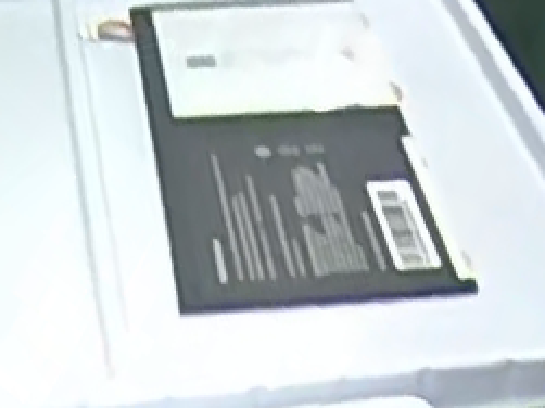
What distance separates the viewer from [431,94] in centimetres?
49.9

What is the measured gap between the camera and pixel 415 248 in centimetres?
40.7

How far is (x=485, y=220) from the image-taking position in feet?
1.510

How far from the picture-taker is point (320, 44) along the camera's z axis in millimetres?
487

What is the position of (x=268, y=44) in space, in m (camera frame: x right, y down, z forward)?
(-0.002, -0.060, 0.488)

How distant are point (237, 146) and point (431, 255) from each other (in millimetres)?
79

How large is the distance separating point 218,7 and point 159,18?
2.4 centimetres

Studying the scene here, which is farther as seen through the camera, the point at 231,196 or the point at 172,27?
the point at 172,27

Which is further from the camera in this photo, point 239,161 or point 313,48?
point 313,48

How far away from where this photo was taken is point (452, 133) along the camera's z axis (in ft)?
1.589

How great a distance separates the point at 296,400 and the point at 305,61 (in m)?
0.172

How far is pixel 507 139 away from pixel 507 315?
0.210 feet

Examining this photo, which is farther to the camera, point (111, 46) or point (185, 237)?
point (111, 46)

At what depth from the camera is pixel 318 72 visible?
0.476m

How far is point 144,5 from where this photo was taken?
0.507 meters

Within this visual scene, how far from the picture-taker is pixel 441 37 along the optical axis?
0.502 m

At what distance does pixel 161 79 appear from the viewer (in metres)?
0.473

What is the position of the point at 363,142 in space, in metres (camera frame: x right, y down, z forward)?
(0.031, -0.021, 0.446)

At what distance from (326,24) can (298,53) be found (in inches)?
0.75

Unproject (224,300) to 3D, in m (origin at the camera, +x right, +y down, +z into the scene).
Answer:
(-0.014, 0.029, 0.384)

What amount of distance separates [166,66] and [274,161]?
70 mm
